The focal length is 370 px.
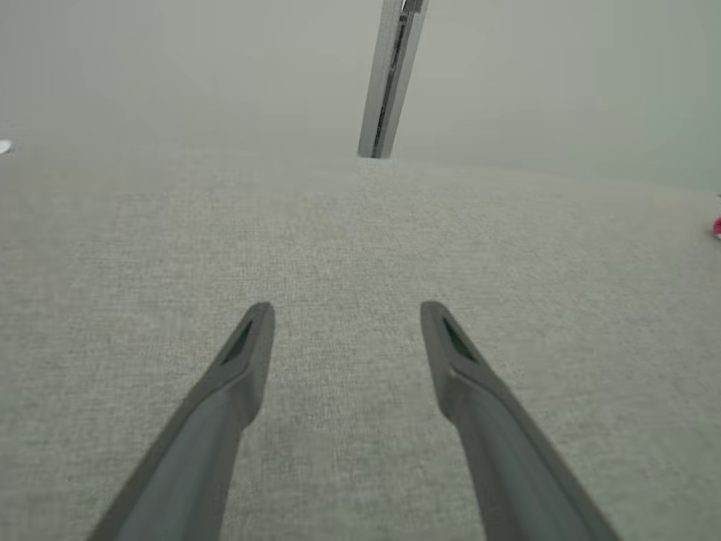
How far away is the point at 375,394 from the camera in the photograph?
0.161 metres

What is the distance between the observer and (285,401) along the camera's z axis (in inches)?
5.98

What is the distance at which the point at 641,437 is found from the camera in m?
0.162

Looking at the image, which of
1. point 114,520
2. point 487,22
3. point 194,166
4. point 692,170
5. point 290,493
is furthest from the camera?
point 692,170

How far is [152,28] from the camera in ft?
1.528

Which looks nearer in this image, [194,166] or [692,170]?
[194,166]

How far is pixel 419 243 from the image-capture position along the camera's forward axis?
25.8 cm

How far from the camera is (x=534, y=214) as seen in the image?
12.88 inches

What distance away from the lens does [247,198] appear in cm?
28.0

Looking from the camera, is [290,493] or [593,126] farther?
[593,126]

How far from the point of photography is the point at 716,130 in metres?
0.786

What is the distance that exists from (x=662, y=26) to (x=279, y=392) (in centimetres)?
86.2

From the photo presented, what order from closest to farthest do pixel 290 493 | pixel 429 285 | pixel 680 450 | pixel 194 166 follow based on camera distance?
1. pixel 290 493
2. pixel 680 450
3. pixel 429 285
4. pixel 194 166

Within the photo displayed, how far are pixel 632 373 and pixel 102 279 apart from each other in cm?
28.0

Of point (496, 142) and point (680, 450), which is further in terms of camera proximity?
point (496, 142)

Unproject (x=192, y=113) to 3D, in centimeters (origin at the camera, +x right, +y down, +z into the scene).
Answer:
(-25.4, -23.7, 54.6)

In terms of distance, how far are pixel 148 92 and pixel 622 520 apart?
65.3cm

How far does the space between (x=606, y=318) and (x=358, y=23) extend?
50.5 centimetres

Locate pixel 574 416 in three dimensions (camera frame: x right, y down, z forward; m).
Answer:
(0.094, 0.065, 0.165)

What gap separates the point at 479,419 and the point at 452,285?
0.159 m

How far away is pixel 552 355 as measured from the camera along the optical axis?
0.192 meters

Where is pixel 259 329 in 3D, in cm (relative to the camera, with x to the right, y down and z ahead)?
(-2.6, 1.5, 9.4)

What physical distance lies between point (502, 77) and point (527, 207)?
39.5 cm
